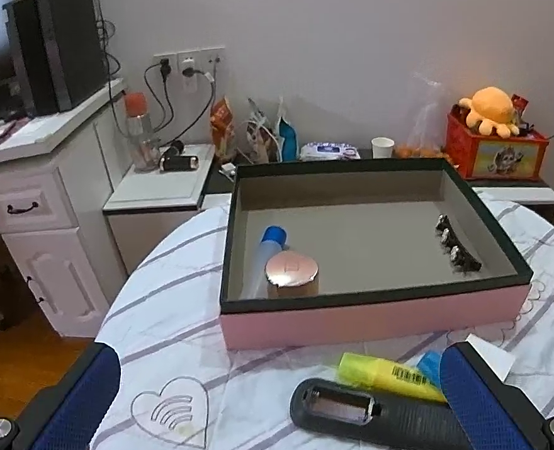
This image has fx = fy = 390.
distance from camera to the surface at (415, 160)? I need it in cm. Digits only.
48.3

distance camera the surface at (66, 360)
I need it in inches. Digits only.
43.8

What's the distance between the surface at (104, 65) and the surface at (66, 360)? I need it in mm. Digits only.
995

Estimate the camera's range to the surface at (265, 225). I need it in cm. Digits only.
46.5

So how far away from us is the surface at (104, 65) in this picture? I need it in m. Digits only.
1.114

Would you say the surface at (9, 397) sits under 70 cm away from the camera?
no

